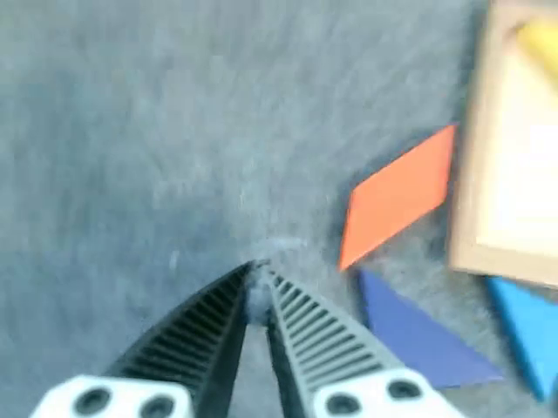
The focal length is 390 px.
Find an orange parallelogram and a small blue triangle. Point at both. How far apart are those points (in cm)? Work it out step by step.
Orange parallelogram: at (410, 186), depth ≈ 16.2 cm
Small blue triangle: at (529, 317), depth ≈ 14.8 cm
Difference across the image ≈ 6.4 cm
Depth difference = 16.2 − 14.8 = 1.4 cm
Distance = √(difference across the image² + depth difference²) = √(6.4² + 1.4²) = 6.6 cm
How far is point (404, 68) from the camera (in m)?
0.182
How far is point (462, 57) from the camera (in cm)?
18.0
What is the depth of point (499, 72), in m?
0.174
